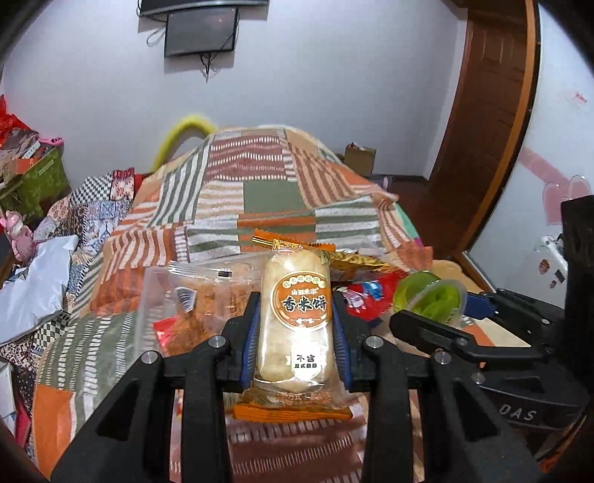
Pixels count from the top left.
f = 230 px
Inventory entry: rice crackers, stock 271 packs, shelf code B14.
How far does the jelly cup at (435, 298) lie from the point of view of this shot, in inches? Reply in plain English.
The distance between the lens and the jelly cup at (435, 298) is 4.9in.

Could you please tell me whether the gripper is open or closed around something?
The gripper's jaws are closed around a packaged snack, held partly apart by its width.

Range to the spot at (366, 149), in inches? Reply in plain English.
From the viewpoint of this photo, the spot at (366, 149) is 53.2in away.

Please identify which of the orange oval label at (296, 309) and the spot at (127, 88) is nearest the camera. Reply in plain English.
Looking at the orange oval label at (296, 309) and the spot at (127, 88), what sits nearer the lens is the orange oval label at (296, 309).

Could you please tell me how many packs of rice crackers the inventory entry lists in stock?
The inventory entry lists 271 packs in stock.

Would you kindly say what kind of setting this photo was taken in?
It is an indoor room with pale walls, a brown door and a patterned patchwork fabric spread out in front of the camera.

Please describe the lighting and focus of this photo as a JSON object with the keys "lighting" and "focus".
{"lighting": "moderate indoor light", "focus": "mostly clear"}

